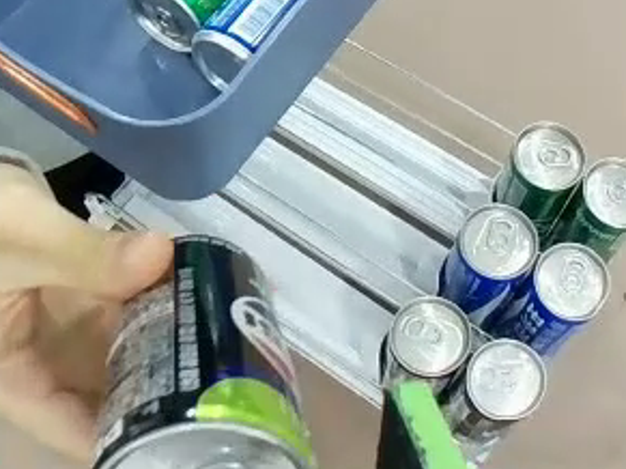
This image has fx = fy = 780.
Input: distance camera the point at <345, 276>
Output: The photo places the point at <345, 276> at a depth of 0.628 m.
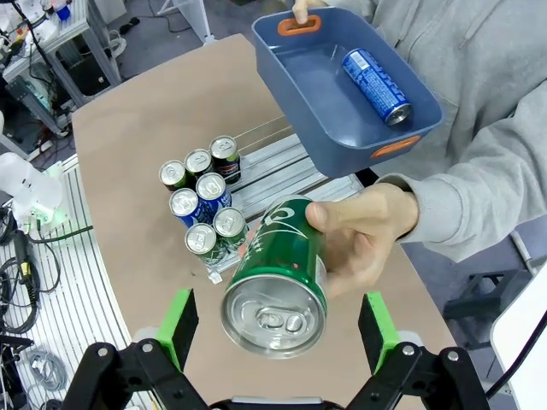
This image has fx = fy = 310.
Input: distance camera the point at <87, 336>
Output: The photo places the point at <87, 336> at a depth of 0.684 m.
